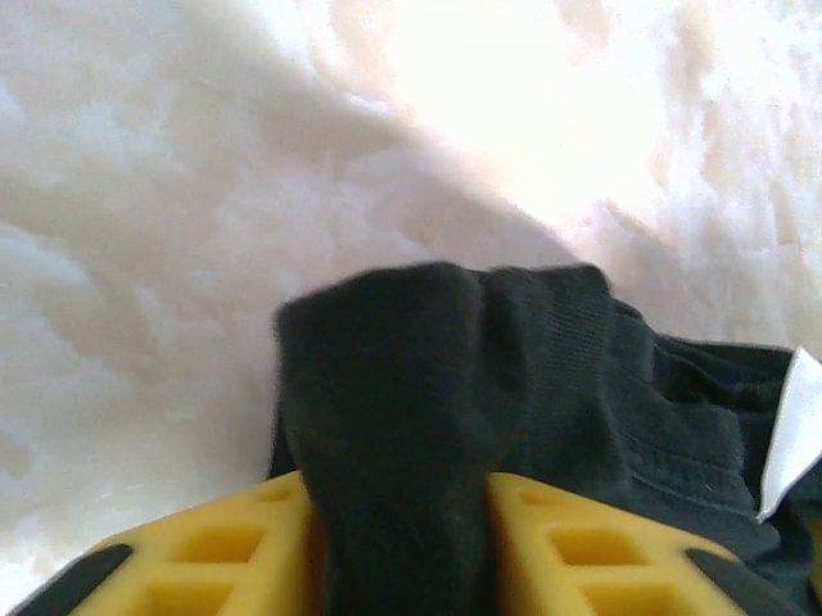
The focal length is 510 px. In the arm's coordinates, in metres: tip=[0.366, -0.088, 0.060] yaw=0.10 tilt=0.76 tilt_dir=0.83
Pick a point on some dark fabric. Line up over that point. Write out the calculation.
Dark fabric: at (432, 377)
Going straight down, the gripper lands at: (305, 447)
Gap right in the image ≈ -0.008 m (measured in the arm's xy plane; from this camera angle, the point appears right of the landing spot)
Gap up in the image ≈ 0.024 m
Image right, in the arm's axes = (cos(yaw), sin(yaw)) = (cos(0.10), sin(0.10)) = (0.995, 0.100)
Image up, in the arm's axes = (-sin(yaw), cos(yaw)) = (-0.100, 0.995)
Move = gap right · image right + gap up · image up = -0.008 · (0.995, 0.100) + 0.024 · (-0.100, 0.995) = (-0.010, 0.023) m
New position = tip + move = (0.366, -0.088) + (-0.010, 0.023) = (0.356, -0.065) m
Length of the move = √((-0.010)² + 0.023²) = 0.025 m
Lined up before moving (within 0.02 m)? 0.025 ≥ 0.02, so no
